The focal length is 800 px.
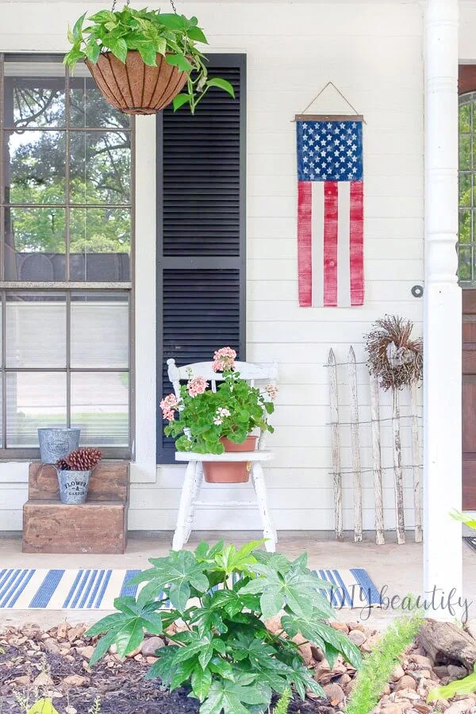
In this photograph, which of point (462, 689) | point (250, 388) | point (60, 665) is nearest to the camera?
point (462, 689)

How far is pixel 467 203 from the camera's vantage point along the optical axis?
4344mm

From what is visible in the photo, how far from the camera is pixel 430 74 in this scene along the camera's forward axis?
2.82 metres

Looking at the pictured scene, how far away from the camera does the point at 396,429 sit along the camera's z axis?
4.20 metres

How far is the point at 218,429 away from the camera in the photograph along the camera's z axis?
369cm

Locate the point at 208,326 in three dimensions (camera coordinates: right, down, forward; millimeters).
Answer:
(-156, -161, 4203)

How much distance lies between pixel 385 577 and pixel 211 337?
1.49 meters

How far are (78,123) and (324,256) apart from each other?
4.85ft

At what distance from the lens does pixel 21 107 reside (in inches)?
167

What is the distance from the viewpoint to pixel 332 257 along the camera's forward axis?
4254 millimetres

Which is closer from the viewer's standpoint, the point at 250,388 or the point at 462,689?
the point at 462,689

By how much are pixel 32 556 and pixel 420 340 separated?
87.7 inches

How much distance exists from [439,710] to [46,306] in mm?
2966

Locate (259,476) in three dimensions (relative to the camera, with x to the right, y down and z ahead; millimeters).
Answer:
(100, 567, 3797)

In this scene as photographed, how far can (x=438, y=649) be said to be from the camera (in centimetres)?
227

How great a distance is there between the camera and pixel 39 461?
165 inches

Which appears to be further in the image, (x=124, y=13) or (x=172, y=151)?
(x=172, y=151)

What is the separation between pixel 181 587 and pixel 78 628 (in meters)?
0.82

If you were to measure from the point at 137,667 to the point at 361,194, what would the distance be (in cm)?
281

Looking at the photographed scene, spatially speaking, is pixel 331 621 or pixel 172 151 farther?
pixel 172 151

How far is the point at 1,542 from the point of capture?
4.16 meters

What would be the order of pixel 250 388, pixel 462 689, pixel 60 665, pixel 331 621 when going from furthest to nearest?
pixel 250 388, pixel 331 621, pixel 60 665, pixel 462 689

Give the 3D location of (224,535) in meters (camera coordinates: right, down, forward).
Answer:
(-0.07, 0.95, 4.25)
